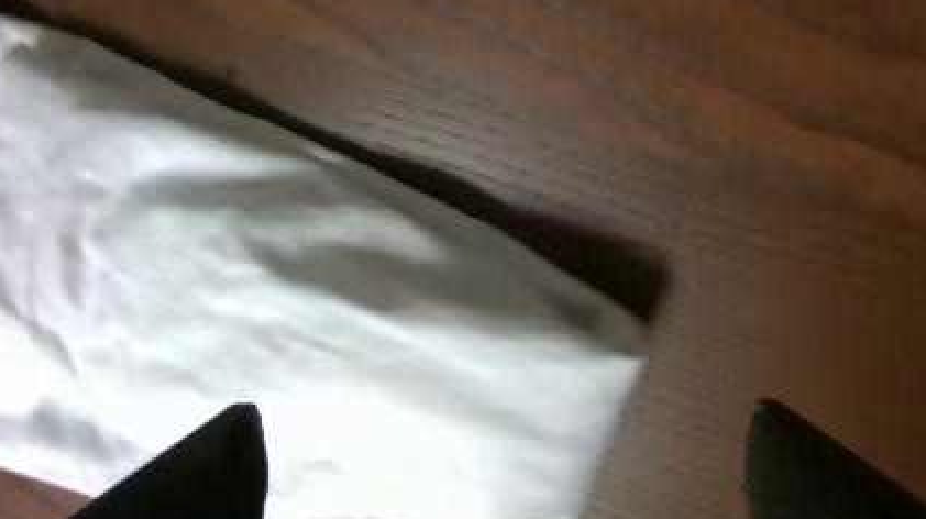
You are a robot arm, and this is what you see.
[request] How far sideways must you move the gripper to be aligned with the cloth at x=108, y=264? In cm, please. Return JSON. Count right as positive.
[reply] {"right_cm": -14.2}
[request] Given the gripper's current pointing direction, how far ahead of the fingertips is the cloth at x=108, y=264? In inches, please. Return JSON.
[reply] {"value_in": 5.9}
